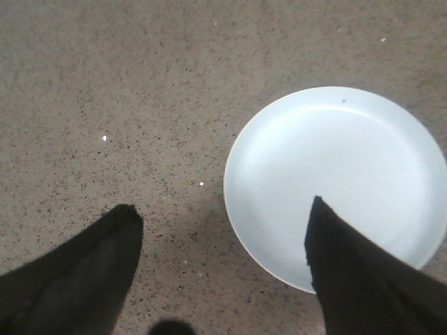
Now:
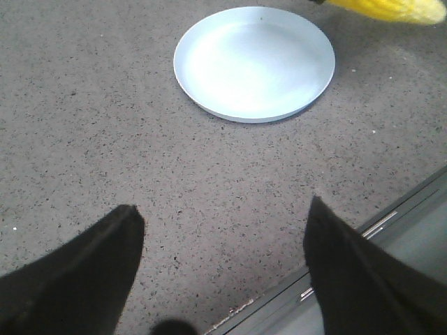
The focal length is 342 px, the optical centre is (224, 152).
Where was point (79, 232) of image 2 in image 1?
out of view
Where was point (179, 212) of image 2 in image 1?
out of view
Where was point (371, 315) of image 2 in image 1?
on the gripper
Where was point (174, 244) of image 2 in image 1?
out of view
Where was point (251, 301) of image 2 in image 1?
out of view
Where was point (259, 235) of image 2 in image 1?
out of view
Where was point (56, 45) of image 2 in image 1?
[80, 132]
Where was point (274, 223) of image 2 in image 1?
out of view
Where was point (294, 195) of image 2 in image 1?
out of view
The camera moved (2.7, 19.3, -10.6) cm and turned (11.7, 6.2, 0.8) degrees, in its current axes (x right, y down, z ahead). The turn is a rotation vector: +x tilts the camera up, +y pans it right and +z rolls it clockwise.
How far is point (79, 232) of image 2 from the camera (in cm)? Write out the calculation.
Match in image 1: out of view, so can't triangulate
Depth by eye ≈ 30.8 cm
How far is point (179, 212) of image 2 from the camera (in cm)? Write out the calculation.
Match in image 1: out of view, so can't triangulate
Depth by eye ≈ 31.3 cm
